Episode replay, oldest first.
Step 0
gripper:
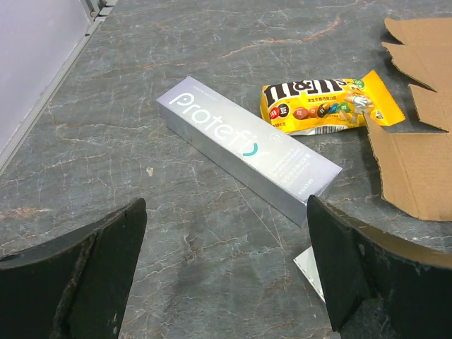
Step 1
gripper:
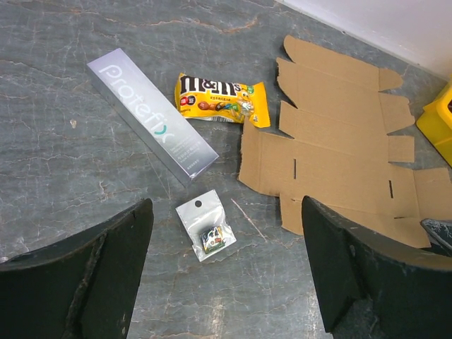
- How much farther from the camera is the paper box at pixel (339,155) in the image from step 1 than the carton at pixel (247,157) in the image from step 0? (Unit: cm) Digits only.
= 20.8
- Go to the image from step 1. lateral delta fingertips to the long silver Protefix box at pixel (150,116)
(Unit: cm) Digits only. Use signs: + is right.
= -8.3
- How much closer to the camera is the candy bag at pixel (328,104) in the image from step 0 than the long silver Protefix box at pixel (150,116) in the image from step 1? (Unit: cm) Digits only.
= 4.8
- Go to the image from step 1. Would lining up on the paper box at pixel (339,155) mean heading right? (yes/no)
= yes
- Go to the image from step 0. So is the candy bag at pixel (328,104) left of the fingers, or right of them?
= right
